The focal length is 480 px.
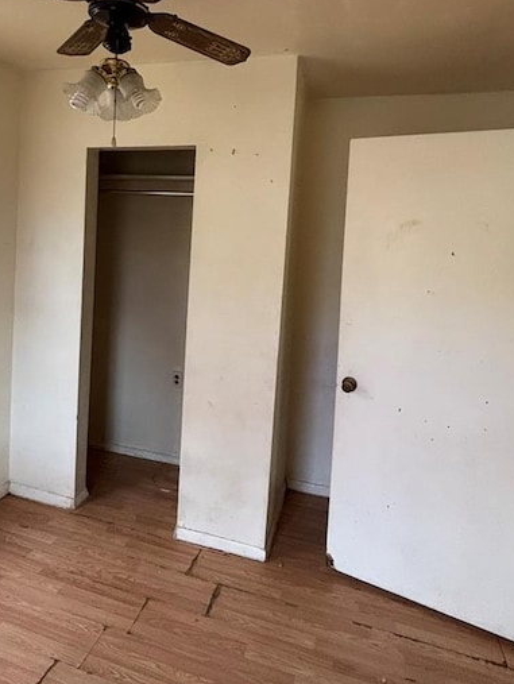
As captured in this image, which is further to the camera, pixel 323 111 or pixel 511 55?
pixel 323 111

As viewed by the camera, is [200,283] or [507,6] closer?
[507,6]

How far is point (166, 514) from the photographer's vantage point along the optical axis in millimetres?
2879

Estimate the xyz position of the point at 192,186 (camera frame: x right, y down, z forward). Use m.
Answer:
(-0.44, -1.04, 3.01)

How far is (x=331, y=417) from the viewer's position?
3203 millimetres

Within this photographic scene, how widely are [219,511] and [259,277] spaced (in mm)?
1212

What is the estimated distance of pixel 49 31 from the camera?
5.93 feet

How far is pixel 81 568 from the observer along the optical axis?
237cm

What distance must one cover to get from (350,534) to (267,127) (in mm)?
1965

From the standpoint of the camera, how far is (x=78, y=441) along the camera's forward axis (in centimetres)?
276

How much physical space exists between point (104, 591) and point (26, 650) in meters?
0.39

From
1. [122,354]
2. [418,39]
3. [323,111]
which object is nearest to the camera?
[418,39]

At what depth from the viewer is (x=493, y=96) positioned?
105 inches

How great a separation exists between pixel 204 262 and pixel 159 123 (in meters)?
0.75

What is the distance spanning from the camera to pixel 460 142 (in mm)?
1989

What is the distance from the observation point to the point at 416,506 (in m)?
2.36

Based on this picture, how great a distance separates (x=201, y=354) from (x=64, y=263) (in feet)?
3.02

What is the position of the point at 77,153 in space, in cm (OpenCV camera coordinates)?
(-97, -102, 236)

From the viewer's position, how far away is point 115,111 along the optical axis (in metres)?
1.33

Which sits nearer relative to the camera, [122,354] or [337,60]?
[337,60]

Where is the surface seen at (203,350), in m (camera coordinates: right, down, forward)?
(-0.29, 0.02, 2.44)

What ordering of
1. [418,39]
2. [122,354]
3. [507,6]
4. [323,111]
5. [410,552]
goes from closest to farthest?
1. [507,6]
2. [418,39]
3. [410,552]
4. [323,111]
5. [122,354]

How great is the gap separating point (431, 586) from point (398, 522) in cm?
27
